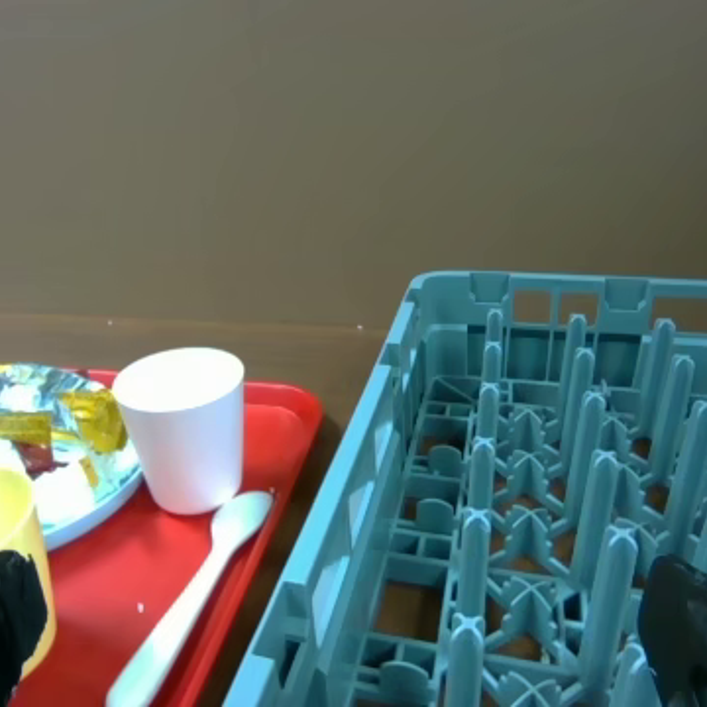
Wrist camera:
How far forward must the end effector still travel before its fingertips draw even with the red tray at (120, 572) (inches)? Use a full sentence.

Counting only the direction the gripper points, the red tray at (120, 572) is ahead of the jaw tips by 7.6 inches.

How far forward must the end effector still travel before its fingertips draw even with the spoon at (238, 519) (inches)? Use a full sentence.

Counting only the direction the gripper points, the spoon at (238, 519) is ahead of the jaw tips by 8.8 inches.

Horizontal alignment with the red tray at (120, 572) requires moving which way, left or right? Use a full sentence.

Measured against the claw, the red tray at (120, 572) lies left.

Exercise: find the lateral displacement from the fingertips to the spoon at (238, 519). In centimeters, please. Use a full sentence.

To line the gripper up with the spoon at (238, 519), it needs to move 5.8 centimeters left.

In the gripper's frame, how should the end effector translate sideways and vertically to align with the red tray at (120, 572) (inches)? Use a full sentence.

To center the red tray at (120, 572) on the tool axis, the gripper moves 4.7 inches left and 7.2 inches down.

